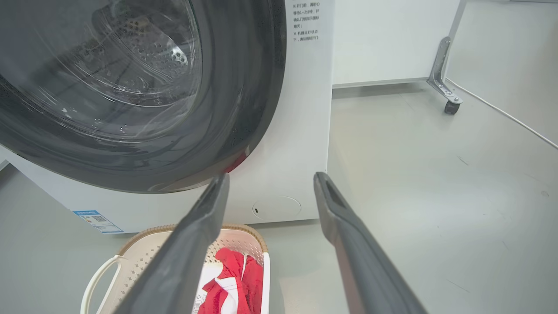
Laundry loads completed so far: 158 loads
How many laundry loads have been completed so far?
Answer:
So far, 158 loads have been completed.
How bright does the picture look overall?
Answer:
Bright and slightly washed out
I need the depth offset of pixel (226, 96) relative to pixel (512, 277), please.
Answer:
roughly -13.0 cm
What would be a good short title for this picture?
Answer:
Gripper above a laundry basket
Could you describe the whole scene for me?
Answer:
A white front-loading washing machine with a dark round door stands on a pale, shiny floor. In front of it sits a light-coloured basket holding red and white fabric. Two dark gripper fingers reach into view from the bottom of the image.
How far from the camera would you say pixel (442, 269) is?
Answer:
roughly 46.3 cm
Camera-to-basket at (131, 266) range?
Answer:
roughly 43.0 cm
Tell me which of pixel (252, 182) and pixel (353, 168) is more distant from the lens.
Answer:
pixel (353, 168)
